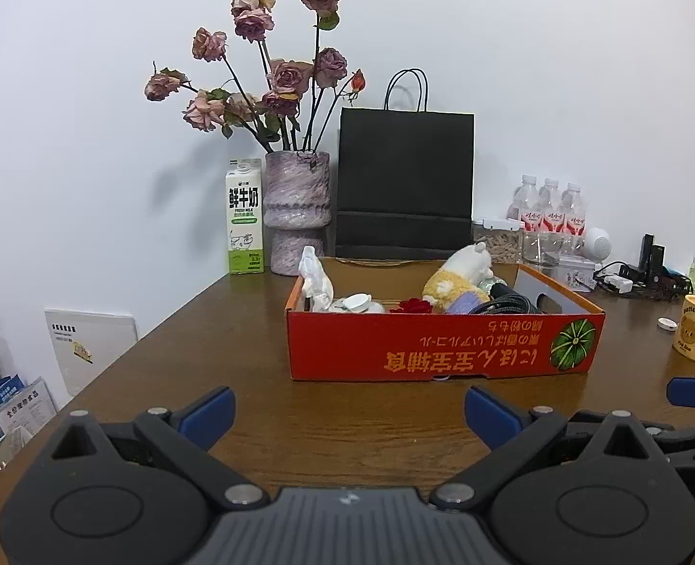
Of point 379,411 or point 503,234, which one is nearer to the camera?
point 379,411

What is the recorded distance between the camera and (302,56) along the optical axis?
684 millimetres

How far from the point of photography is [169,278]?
2.761 ft

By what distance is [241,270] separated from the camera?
0.72m

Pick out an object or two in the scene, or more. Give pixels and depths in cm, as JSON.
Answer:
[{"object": "cream-and-yellow plush toy", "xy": [460, 275], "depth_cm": 46.0}, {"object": "shallow red cardboard box", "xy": [443, 343], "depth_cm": 31.4}, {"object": "black paper bag", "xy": [405, 183], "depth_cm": 64.3}, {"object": "white figurine", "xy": [316, 280], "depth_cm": 37.1}, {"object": "milk carton", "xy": [245, 215], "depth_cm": 68.9}, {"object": "brown wooden tabletop", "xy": [169, 343], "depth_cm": 39.8}]

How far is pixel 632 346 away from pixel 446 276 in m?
0.30

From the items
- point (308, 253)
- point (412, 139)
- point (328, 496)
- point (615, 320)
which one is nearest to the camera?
point (328, 496)

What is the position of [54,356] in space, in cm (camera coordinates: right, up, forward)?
(-104.0, -24.5, 94.5)

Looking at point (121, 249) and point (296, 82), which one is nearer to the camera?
point (296, 82)

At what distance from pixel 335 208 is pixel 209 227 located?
1.018 feet

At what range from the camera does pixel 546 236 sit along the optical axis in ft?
2.24

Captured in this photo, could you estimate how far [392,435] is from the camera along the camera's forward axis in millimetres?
254

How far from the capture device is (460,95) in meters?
0.69

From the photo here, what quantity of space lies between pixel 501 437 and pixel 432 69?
30.78 inches

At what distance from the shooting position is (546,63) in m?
0.64

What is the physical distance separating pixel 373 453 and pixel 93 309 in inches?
40.02

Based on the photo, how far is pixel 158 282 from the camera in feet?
2.78

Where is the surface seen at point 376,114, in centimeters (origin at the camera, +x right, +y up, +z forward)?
(5.3, 31.2, 62.0)
